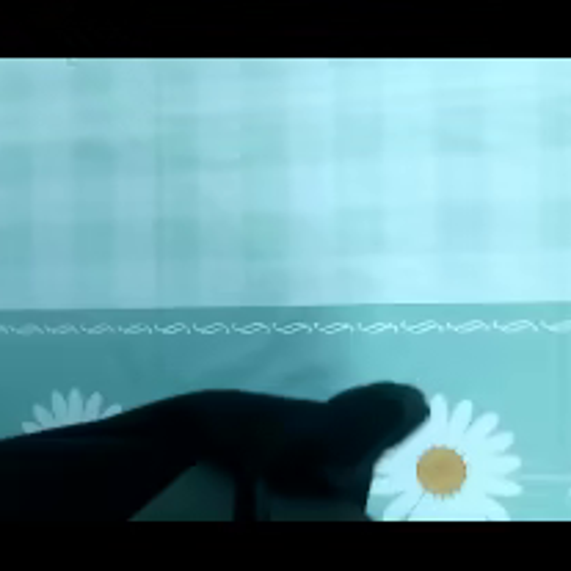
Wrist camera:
What depth would a depth sensor at the camera report for the point at (x=17, y=249), in inches? Digits only. -> 22.7
Does the gap between the lens and the point at (x=420, y=133) exceed 9.7 in? Reply YES or NO. -> YES
Determine whether the point at (x=508, y=395) is positioned at a distance of less than 40 in from the camera. Reply YES or NO. -> YES
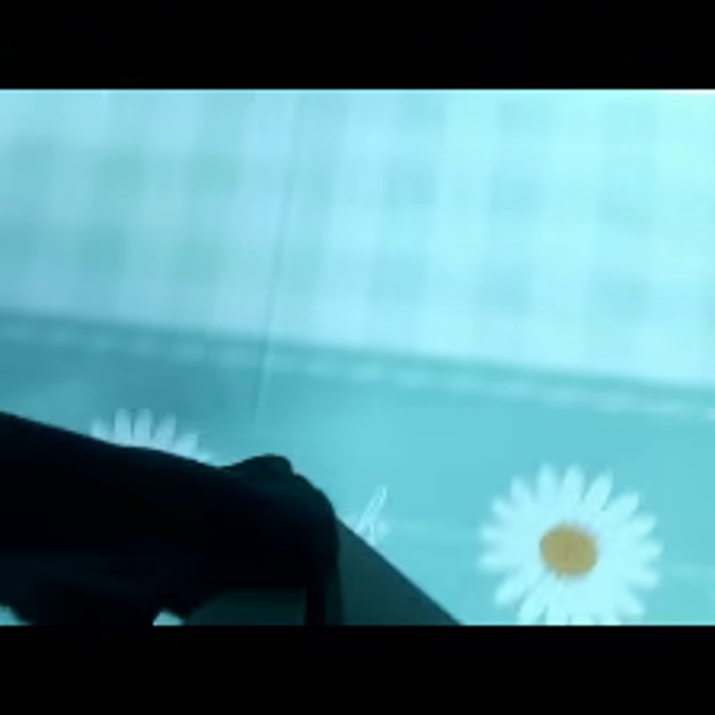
What depth would a depth sensor at the camera report for the point at (x=362, y=572), in inches? Digits only. -> 6.3
Does the gap between the lens and the point at (x=678, y=391) exceed 10 in? Reply YES or NO. -> YES
Determine whether the point at (x=496, y=451) is positioned at a distance of less than 9 in from the camera. Reply YES or NO. -> NO
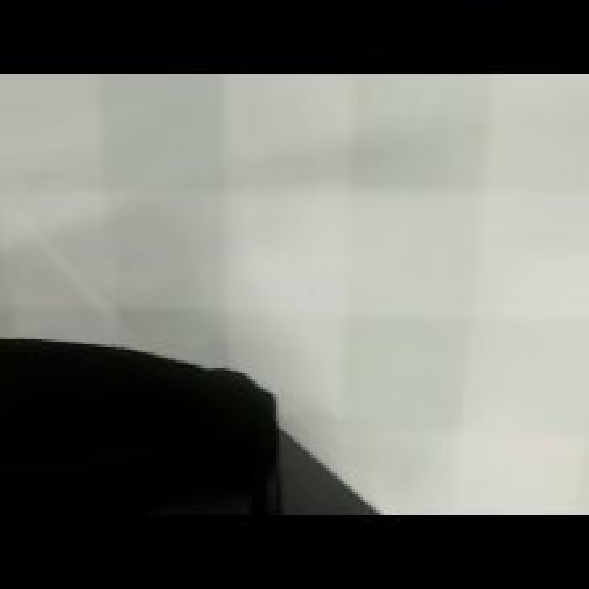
What depth would a depth sensor at the camera report for the point at (x=148, y=190), in inches? Digits only. -> 8.2
Does the gap between the lens and the point at (x=138, y=124) exceed 10 in? Reply YES or NO. -> NO
Determine whether the point at (x=164, y=177) is positioned at a distance of less than 19 in from the camera. Reply YES or NO. -> YES
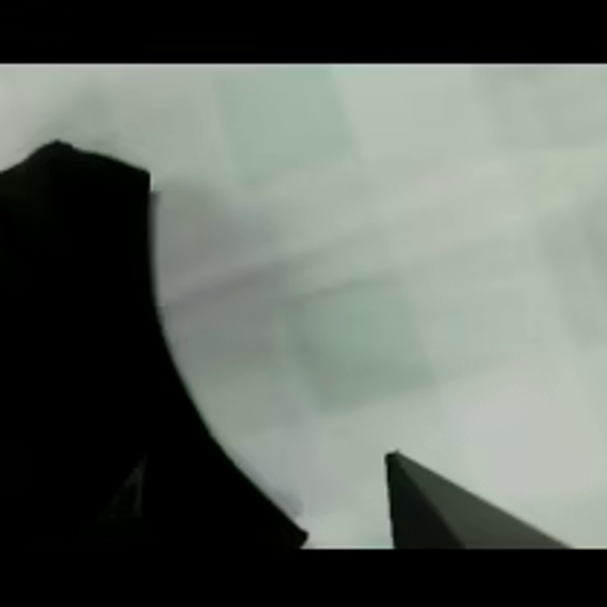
What depth would a depth sensor at the camera report for the point at (x=229, y=255), in inches? Digits only. -> 9.0
Does the gap between the lens and the point at (x=307, y=469) exceed 7 in? Reply YES or NO. -> YES
Determine whether the point at (x=515, y=377) is positioned at a distance of less than 20 in from the camera. Reply YES or NO. -> YES
